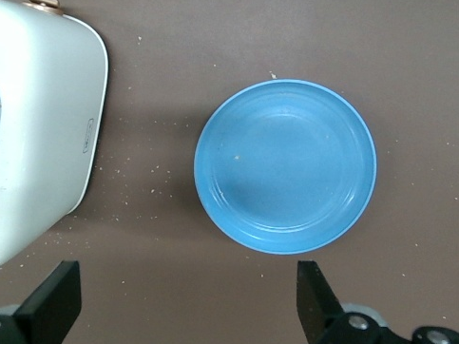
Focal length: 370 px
Input: I need to know which of the toaster located at (16, 72) and the blue plate located at (287, 158) is farther from the camera.
Output: blue plate
Input: Width of the blue plate located at (287, 158) please. Measure in inches.
Output: 7.8
Input: How far is the toaster located at (16, 72) away from the blue plate located at (287, 158) in inches?
Output: 11.2
